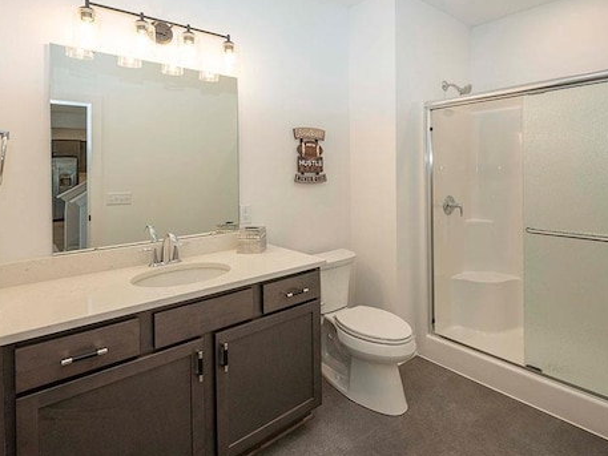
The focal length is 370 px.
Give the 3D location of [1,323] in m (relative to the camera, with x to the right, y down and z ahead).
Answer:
(-0.90, 0.28, 1.14)

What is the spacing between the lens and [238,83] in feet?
6.99

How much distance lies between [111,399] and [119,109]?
1265mm

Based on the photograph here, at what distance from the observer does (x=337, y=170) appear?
270 centimetres

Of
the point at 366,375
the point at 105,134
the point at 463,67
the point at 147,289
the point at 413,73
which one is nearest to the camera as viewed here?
the point at 147,289

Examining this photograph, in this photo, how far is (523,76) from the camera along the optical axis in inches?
109

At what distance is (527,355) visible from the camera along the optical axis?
2195 millimetres

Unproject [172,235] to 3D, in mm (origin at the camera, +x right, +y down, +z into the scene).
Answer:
(-662, 36, 1873)

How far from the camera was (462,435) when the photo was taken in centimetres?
186

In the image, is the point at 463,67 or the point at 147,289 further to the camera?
the point at 463,67

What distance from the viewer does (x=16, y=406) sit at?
1.10 meters

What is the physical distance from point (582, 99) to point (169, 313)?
2323 millimetres

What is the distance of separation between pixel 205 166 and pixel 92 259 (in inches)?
28.6

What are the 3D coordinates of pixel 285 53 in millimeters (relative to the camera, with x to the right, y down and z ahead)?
(-117, -1134, 2323)

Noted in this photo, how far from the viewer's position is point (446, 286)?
276cm

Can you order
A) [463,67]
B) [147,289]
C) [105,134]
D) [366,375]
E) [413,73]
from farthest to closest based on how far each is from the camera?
[463,67], [413,73], [366,375], [105,134], [147,289]

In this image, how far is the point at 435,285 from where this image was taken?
266cm

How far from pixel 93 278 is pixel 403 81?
2.17 meters

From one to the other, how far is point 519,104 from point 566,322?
1571 mm

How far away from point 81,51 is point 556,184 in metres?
2.57

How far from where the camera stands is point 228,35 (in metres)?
2.06

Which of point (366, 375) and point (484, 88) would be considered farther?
point (484, 88)

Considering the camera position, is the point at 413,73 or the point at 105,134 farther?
the point at 413,73
